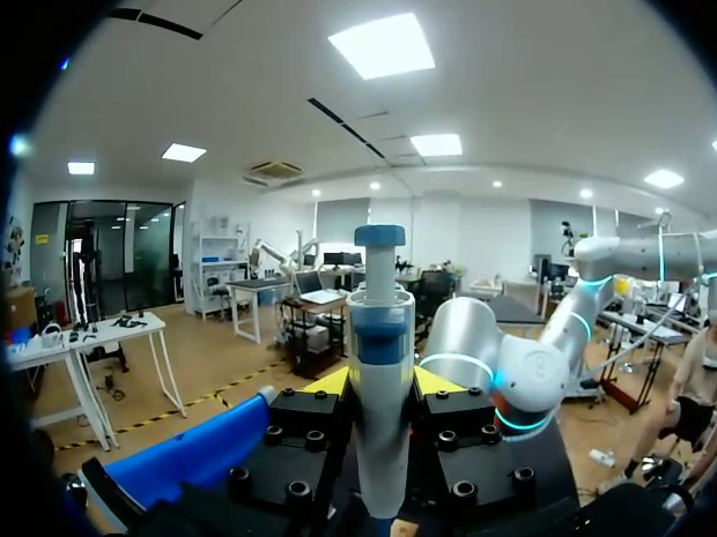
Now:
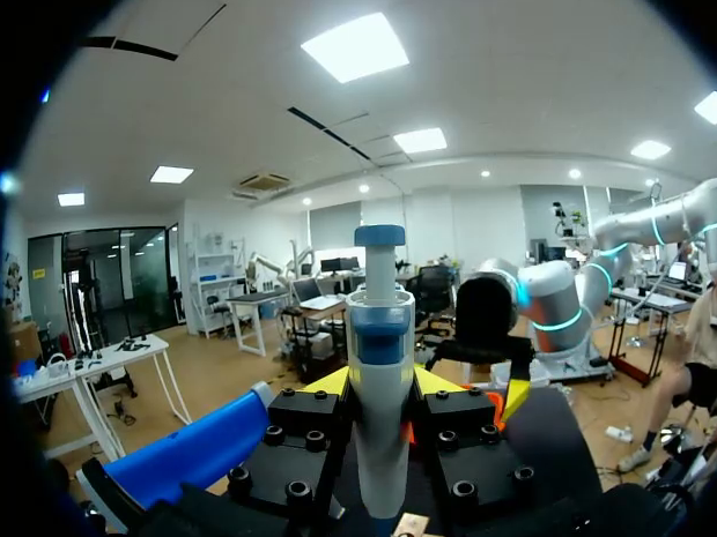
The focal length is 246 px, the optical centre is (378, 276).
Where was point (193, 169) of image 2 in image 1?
[206, 149]
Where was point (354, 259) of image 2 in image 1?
[357, 255]
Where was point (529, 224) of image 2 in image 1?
[535, 239]
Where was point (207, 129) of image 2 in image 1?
[224, 112]
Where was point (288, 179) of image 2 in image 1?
[300, 169]
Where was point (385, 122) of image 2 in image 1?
[404, 123]
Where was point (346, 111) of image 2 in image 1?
[366, 108]
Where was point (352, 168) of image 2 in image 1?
[365, 164]
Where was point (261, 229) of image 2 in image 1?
[268, 216]
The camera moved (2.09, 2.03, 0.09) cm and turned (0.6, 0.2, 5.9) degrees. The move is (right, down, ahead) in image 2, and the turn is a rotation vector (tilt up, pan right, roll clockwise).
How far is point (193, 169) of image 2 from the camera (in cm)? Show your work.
Match in image 1: (206, 149)
Lens distortion: too large to triangulate
Depth by eye ≈ 245.5 cm
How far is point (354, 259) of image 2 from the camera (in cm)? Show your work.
Match in image 1: (357, 255)
Lens distortion: small
Without the rotation = (357, 255) rotated by (-0.6, -0.2, -5.9) degrees = (354, 260)
Parallax in y = 260 - 259 = 1 px, too small to triangulate
Depth by eye ≈ 585.8 cm
